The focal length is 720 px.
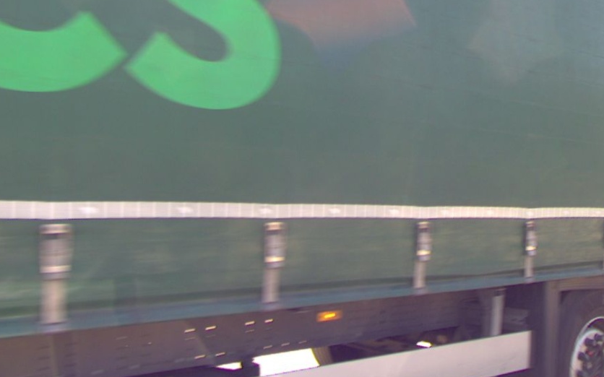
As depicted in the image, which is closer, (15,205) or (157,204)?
(15,205)

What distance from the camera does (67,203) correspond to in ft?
7.26

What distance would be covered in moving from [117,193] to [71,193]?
0.16 metres

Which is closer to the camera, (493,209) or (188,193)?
(188,193)

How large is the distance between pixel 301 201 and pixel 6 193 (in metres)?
1.01

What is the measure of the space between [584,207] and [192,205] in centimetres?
237

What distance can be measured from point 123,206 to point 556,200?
2.30 metres

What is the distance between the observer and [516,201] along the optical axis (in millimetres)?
3426

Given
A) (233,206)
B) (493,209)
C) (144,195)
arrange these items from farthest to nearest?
(493,209)
(233,206)
(144,195)

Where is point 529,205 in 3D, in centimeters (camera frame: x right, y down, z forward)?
(112, 8, 344)

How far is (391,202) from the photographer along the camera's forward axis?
2.94m

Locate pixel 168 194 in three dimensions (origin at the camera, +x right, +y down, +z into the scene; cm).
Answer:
(-44, 2, 243)

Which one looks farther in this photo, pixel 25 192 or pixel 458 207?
pixel 458 207

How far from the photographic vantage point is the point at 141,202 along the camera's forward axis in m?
2.35

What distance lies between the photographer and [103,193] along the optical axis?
229 centimetres

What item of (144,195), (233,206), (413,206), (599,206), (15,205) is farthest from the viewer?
(599,206)

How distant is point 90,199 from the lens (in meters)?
2.26

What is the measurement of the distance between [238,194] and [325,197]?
1.27 feet

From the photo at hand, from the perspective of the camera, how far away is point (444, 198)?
10.2ft

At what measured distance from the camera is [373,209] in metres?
2.90

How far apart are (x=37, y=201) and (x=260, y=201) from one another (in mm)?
743

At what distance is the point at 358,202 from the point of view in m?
2.83

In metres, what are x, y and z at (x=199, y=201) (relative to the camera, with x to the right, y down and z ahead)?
(-0.34, 0.04, 2.49)
